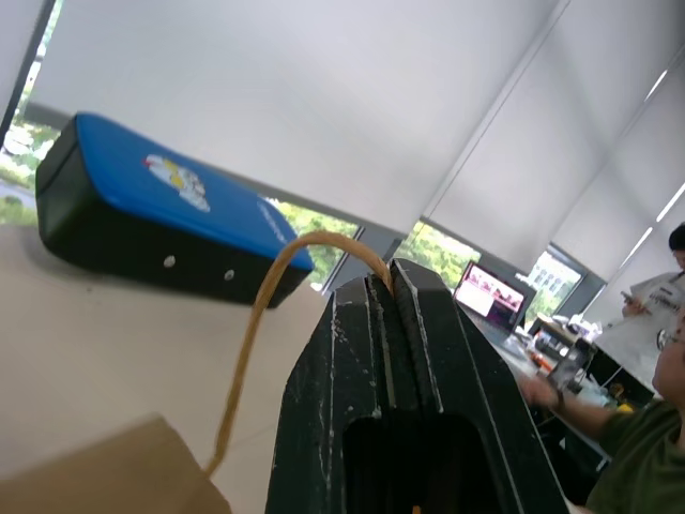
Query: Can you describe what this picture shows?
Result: A tilted view from a gripper's camera shows dark jaws holding the handle of a bag or box on a pale table, with other items, people, a laptop and windows with blinds beyond.
Query: For the log: distance between point <124, 44> and the person at <642, 429>?
Result: 127.2 centimeters
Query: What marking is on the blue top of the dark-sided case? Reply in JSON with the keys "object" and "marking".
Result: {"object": "blue-topped case", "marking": "a small cartoon-like picture in white, yellow and red"}
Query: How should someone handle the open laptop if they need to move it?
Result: Close the lid gently and carry it by its base with both hands.
Query: Along the optical axis, what's the offset from point <88, 151> to point <124, 44>?
Result: 24.0 centimeters
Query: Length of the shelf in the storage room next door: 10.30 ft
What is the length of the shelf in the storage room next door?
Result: 10.30 ft
Query: what is distance of point <257, 153> to the camera
Result: 96.6 centimeters
Query: Which of the two, point <120, 280> or the person at <642, 429>, is further from the camera?
Result: the person at <642, 429>
